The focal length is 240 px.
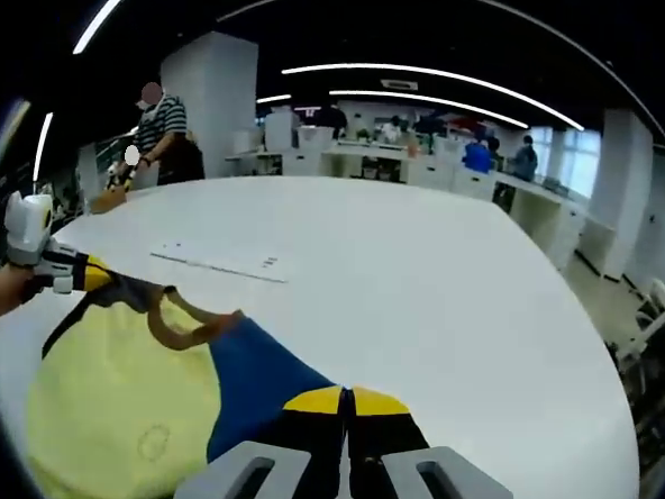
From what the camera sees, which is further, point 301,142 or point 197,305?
point 301,142

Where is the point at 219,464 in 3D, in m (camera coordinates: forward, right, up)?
(0.040, -0.033, -0.058)

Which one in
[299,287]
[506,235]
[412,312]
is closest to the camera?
[412,312]

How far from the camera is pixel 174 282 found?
25.1 centimetres

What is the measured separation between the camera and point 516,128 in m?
3.534

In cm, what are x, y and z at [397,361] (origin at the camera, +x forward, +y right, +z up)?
(16.4, 4.9, -8.5)

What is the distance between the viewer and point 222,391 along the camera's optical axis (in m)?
0.135

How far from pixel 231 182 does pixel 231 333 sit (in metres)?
0.708

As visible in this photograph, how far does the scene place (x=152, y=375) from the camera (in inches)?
5.24

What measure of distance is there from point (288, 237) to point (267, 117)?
2191mm

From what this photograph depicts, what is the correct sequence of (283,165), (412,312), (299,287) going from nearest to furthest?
(412,312)
(299,287)
(283,165)

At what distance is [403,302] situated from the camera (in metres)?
0.222

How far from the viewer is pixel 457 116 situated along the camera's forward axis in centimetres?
403.2

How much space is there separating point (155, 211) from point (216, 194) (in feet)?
0.631

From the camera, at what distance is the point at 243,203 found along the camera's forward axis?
1.685ft

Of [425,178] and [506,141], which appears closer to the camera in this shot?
[425,178]

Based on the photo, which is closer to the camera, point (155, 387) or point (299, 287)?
point (155, 387)

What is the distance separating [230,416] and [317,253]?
217mm

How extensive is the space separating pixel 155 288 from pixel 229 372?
0.173m

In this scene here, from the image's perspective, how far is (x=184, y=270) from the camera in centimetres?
27.5

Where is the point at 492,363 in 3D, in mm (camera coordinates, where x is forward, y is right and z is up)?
(150, 134, -92)

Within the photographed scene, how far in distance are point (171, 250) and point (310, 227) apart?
0.234 m

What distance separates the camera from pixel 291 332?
0.192 meters
